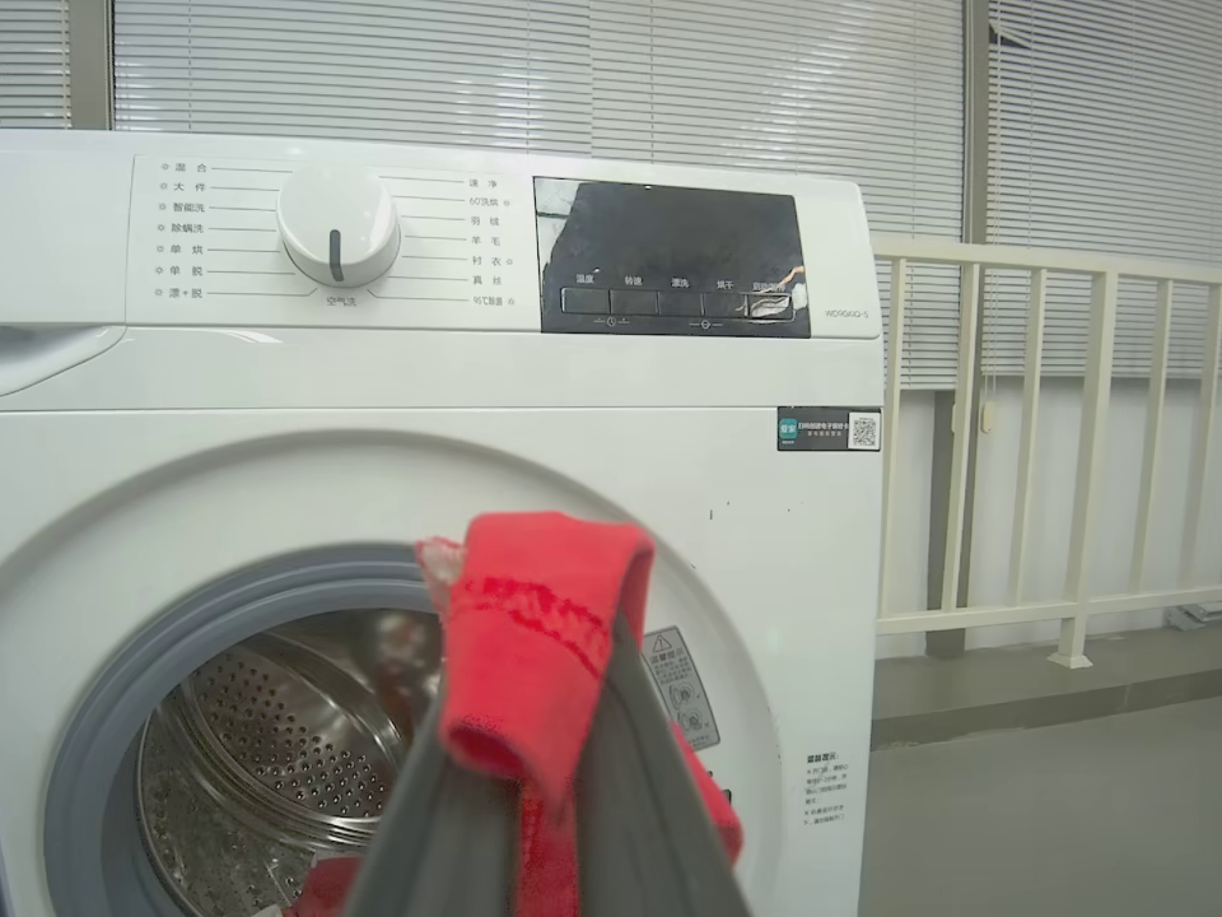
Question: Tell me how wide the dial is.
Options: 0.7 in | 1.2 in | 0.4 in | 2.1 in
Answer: 2.1 in

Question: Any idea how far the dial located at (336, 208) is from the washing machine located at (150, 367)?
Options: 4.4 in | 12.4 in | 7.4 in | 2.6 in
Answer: 4.4 in

